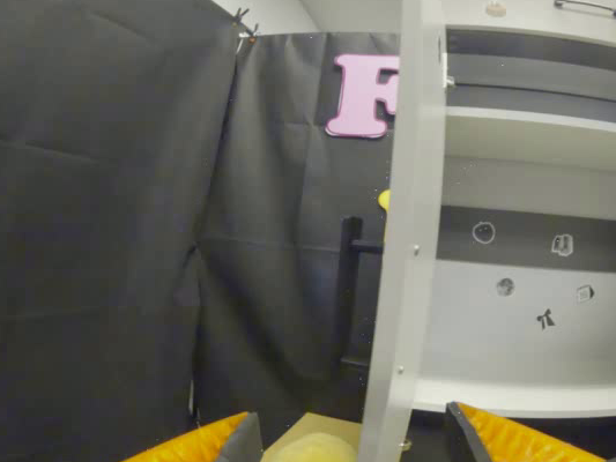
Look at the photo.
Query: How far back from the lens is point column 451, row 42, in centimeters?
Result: 50.3 centimeters
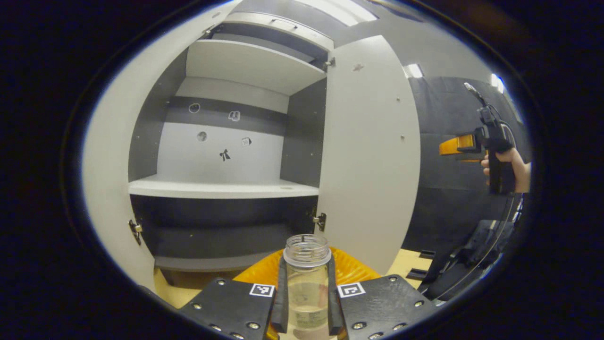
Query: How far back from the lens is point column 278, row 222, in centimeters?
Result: 58.5 centimeters
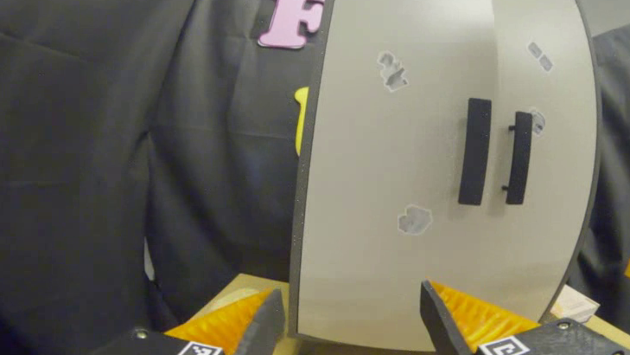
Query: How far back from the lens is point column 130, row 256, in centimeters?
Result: 78.0 centimeters
